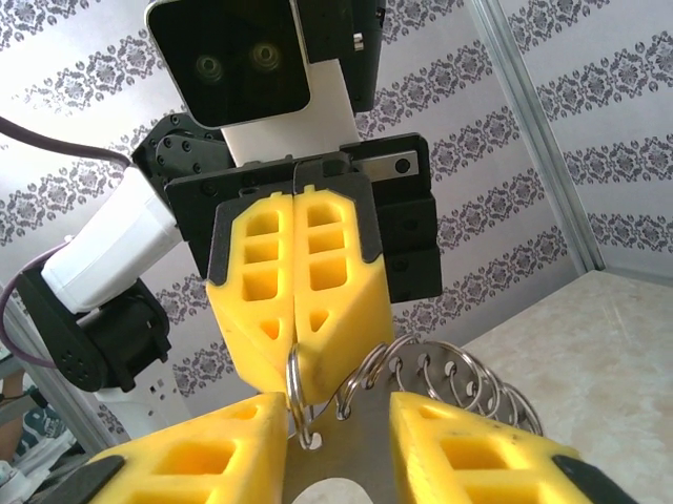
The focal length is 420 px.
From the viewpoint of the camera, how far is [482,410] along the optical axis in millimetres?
118

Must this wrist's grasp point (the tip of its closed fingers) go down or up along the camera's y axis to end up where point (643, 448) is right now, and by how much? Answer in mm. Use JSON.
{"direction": "down", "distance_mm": 173}

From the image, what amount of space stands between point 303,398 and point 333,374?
1.0cm

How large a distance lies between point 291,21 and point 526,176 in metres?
0.822

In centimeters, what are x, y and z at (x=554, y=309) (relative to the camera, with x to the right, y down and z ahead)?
(40.8, 9.9, 77.1)

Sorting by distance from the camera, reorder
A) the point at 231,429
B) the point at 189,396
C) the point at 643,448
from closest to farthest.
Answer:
the point at 231,429 < the point at 643,448 < the point at 189,396

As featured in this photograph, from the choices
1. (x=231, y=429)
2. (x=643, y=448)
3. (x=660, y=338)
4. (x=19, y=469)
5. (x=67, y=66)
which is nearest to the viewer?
(x=231, y=429)

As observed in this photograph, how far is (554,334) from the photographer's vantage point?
2.300ft

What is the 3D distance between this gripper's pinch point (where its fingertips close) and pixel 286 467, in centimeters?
2.4

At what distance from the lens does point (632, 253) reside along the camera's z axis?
762mm

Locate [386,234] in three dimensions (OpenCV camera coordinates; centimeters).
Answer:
(2.0, -0.9, 16.9)

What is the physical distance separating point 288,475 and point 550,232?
35.17 inches

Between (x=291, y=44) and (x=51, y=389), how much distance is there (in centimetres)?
76.5

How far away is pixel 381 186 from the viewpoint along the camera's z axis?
166mm

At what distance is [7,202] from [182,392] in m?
0.458

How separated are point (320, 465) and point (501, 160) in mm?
829

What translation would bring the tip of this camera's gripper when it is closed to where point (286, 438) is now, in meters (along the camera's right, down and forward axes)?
(-0.012, 0.006, 0.000)

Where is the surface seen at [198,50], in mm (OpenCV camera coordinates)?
(-42, -62, 124)

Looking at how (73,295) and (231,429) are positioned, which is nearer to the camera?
(231,429)

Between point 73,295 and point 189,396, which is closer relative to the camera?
point 73,295

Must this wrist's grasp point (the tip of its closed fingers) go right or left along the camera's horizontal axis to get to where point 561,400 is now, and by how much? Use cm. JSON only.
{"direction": "right", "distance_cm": 30.5}

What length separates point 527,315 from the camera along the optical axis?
798 millimetres

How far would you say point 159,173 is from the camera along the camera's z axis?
0.269 meters

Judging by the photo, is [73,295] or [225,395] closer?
[73,295]

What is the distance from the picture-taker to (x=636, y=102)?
0.604 metres

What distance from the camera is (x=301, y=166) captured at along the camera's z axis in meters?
0.149

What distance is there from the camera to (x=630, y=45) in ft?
1.868
